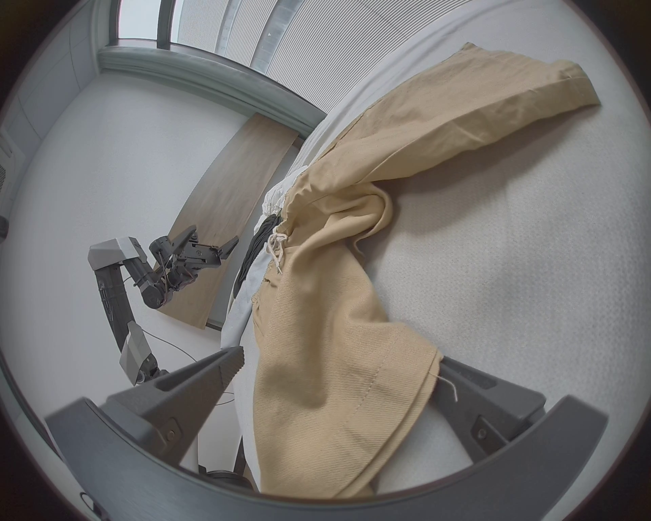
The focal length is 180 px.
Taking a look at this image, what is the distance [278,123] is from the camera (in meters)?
1.121

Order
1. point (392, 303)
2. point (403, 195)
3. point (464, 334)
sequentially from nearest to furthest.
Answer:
point (464, 334), point (392, 303), point (403, 195)

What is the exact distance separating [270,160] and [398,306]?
128.7 centimetres

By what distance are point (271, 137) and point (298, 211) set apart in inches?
49.13

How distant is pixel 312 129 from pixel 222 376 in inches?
58.40

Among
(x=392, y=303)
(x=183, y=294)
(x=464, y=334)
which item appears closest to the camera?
(x=464, y=334)

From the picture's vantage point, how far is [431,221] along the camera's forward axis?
3.61 inches

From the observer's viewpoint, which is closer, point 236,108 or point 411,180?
point 411,180

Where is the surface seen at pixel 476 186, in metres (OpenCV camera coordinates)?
(0.080, -0.039, 0.070)

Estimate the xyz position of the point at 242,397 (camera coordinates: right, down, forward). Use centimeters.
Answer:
(-14.8, 24.4, 25.0)

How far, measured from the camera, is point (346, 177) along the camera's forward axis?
12.3 centimetres

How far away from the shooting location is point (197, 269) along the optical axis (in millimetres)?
314

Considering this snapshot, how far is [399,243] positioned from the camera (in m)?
0.110

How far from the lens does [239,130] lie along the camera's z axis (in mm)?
992

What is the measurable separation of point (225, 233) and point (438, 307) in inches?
42.08

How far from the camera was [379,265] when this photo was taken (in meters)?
0.120

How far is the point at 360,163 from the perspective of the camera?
110 mm

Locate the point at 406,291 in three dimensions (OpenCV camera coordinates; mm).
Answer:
(45, 17, 92)

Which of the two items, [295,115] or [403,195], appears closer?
[403,195]

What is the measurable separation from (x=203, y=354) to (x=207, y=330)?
0.492ft

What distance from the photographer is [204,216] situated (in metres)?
0.876

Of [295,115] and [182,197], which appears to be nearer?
[182,197]

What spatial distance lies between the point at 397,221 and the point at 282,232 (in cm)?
26.6
